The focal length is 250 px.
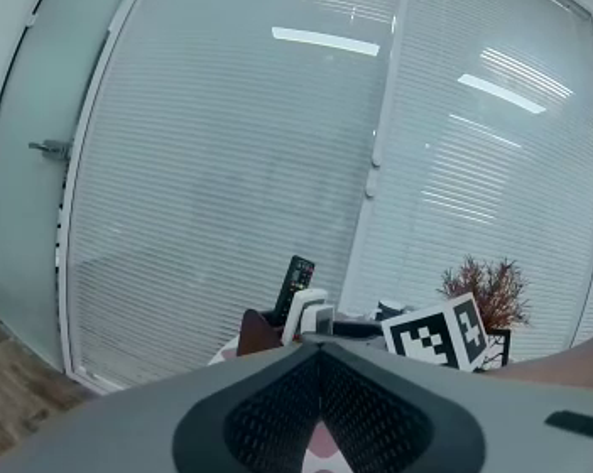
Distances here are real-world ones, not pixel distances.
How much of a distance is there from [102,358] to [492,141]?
5.732ft

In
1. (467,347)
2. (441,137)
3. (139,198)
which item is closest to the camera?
(467,347)

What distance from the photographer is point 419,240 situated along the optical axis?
754 millimetres

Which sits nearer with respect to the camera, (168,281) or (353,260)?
(353,260)

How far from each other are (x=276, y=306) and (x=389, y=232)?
0.50 m

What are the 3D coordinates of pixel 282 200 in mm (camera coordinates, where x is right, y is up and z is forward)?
(-42, 112, 779)

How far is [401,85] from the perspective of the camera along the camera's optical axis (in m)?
0.71

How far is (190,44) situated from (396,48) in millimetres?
726

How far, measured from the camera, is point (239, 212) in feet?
2.60

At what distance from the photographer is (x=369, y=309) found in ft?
2.57

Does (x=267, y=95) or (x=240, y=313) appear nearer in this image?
(x=267, y=95)

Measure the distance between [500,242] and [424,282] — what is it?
1.053 feet

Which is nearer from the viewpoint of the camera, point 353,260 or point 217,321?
point 353,260

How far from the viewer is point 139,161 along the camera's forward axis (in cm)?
80.7

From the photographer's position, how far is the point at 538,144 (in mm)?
682

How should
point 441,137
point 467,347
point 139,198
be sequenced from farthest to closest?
point 139,198
point 441,137
point 467,347

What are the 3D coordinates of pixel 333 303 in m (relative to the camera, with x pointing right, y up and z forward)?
(0.116, -0.213, 0.792)

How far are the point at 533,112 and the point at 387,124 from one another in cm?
62.1

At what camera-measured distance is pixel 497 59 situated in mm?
663

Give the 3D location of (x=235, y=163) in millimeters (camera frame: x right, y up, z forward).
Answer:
(-194, 231, 780)

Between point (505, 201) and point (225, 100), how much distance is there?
40.11 inches

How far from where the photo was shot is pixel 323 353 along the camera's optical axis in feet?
0.33

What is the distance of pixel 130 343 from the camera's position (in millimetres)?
883
